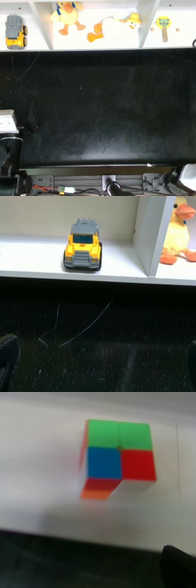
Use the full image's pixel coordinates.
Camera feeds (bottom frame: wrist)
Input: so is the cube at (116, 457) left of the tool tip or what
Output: No.
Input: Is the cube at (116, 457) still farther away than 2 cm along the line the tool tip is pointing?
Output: Yes.
